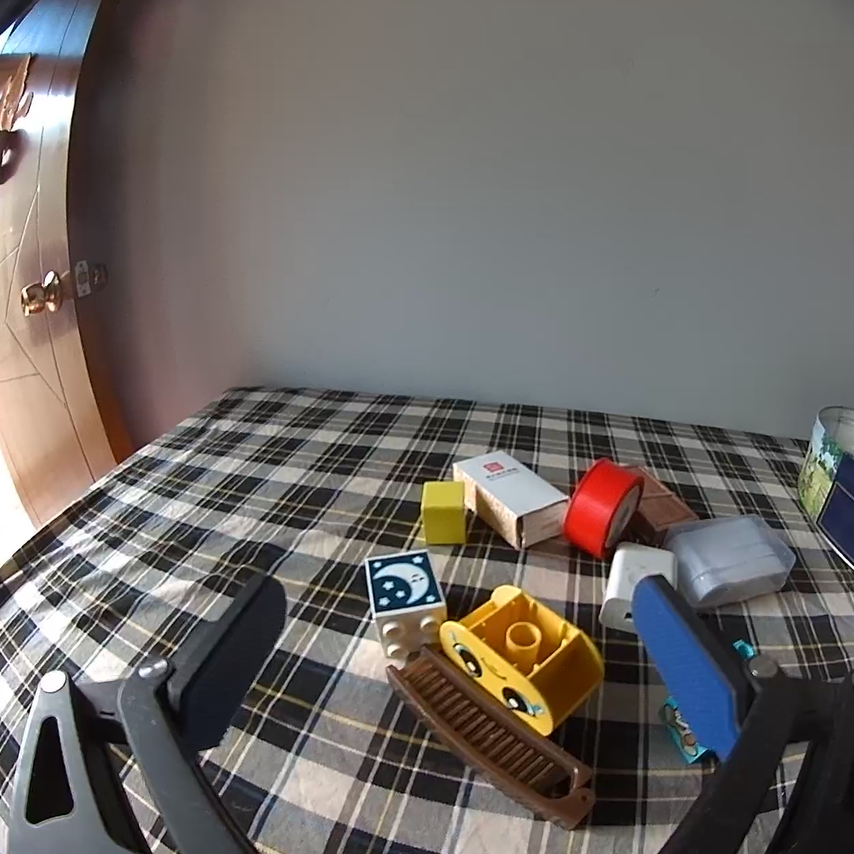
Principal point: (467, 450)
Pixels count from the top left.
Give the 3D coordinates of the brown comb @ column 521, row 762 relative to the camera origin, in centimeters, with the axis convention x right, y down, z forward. (2.4, 11.1, 12.4)
